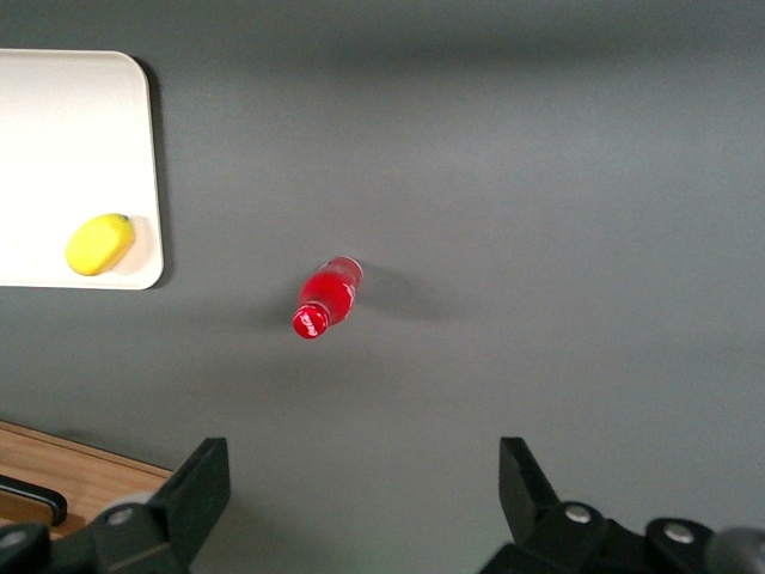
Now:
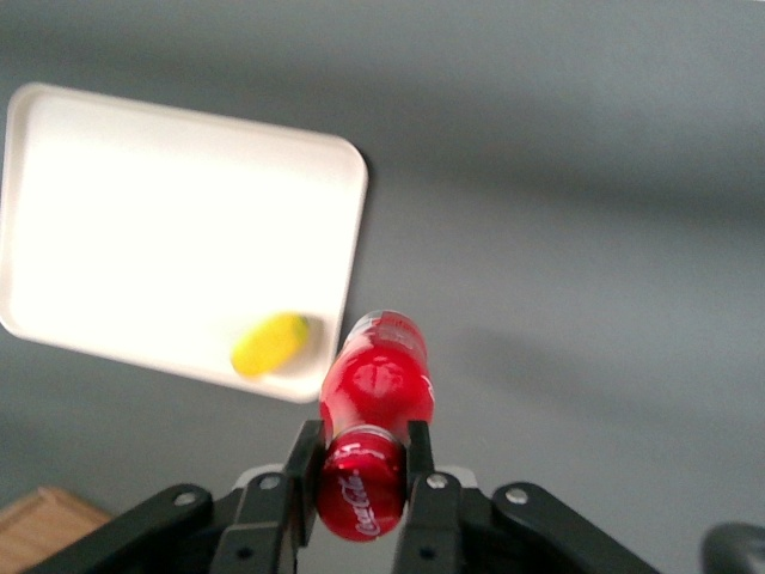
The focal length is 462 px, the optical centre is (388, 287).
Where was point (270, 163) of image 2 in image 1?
[60, 81]
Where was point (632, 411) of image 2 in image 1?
[416, 250]
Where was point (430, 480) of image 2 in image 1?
on the gripper
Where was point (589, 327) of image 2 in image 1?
[365, 182]
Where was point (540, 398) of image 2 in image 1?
[338, 252]
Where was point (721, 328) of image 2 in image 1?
[474, 164]
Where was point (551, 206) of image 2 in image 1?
[310, 80]
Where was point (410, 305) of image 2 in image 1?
[211, 190]
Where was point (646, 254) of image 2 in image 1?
[398, 109]
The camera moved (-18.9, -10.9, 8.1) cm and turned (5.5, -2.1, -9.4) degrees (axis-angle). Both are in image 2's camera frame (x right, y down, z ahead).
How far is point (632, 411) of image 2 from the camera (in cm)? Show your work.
In image 1: (416, 250)
Lens distortion: small
With the camera's turn undone = (416, 250) rotated by (-5.5, 2.1, 9.4) degrees = (435, 301)
Shift in x = 435 - 632 = -197 px
Pixels from centre = 435 - 388 = 47 px
Depth = (focal length · move right - pixels from centre · move ahead) / shift = (462 · (-18.9) - 47 · 8.1) / (-197) = (-8731.8 - 380.7) / (-197) = -9112.5 / (-197) = 46.3 cm
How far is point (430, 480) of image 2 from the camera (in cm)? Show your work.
In image 1: it moves with the camera, so can't triangulate
Depth ≈ 10.8 cm
